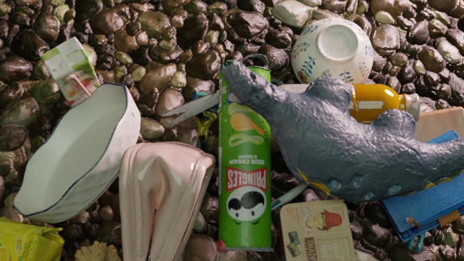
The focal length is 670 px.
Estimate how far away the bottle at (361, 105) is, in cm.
87.9
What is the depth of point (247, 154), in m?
0.82
